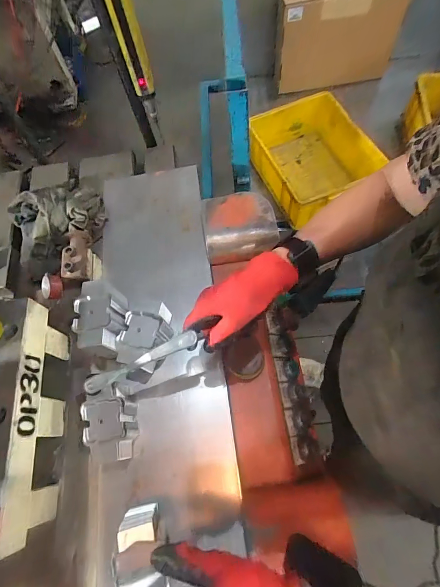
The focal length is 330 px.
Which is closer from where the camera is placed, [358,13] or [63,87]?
[358,13]

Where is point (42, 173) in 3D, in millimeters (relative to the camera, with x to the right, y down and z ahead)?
(-401, -272, 738)

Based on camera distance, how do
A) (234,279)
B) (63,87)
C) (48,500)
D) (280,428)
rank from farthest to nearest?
(63,87), (280,428), (48,500), (234,279)

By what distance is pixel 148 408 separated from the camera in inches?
19.61

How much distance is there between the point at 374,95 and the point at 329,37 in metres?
0.231

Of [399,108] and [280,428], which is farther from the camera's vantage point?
[399,108]

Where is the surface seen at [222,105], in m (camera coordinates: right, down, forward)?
(0.010, -0.748, 1.301)

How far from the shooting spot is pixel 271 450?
1.553ft

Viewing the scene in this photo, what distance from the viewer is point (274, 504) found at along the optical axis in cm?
43.3

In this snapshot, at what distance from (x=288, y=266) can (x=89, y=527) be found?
0.433m

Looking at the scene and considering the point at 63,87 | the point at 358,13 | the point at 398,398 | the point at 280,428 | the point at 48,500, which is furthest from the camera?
the point at 63,87

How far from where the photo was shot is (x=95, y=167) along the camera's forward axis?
70.4 centimetres

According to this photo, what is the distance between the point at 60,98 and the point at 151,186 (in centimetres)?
219.9

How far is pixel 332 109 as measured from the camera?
0.964m

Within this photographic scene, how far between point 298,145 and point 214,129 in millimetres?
528

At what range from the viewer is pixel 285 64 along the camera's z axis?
3.389ft

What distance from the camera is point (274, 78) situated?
1.080 meters

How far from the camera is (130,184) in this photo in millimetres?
676

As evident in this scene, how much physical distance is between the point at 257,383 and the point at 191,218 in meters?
0.330

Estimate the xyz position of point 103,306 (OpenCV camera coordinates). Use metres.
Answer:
(-0.170, 0.019, 0.477)

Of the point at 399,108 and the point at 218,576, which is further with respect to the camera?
the point at 399,108

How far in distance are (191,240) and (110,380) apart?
303mm

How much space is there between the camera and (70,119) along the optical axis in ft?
7.751
